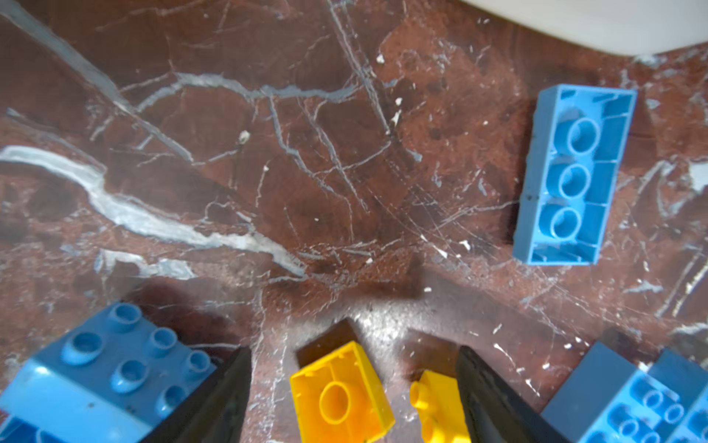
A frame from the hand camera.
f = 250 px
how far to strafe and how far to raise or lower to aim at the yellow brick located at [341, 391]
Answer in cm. Left 0.4 centimetres and down 1.7 centimetres.
